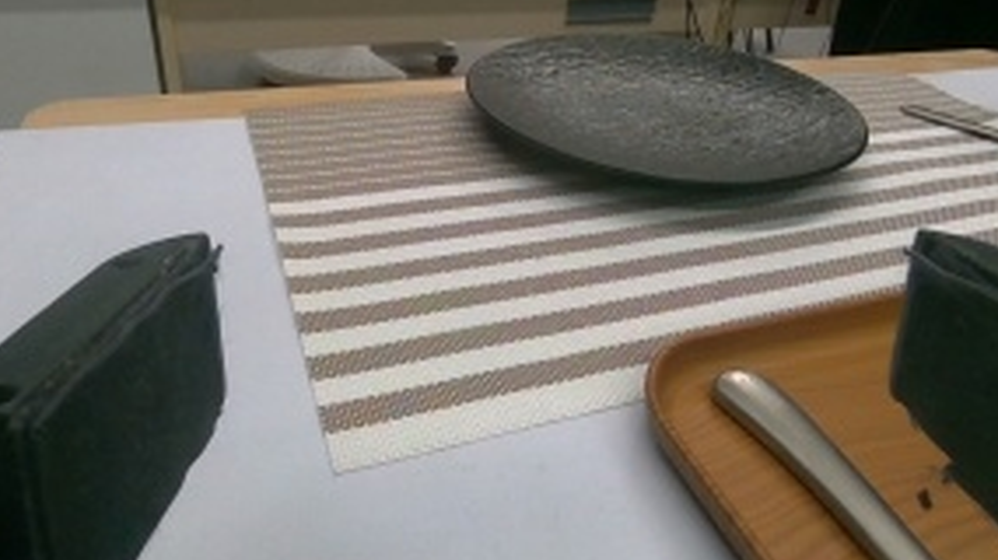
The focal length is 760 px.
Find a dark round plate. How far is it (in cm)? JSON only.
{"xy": [660, 106], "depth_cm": 43.1}
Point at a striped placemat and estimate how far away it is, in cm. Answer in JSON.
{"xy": [502, 274], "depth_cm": 28.6}
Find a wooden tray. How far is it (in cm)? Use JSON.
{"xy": [821, 351], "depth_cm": 25.3}
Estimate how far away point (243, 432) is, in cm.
21.0
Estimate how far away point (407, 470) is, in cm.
20.3
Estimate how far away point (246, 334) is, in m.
0.247
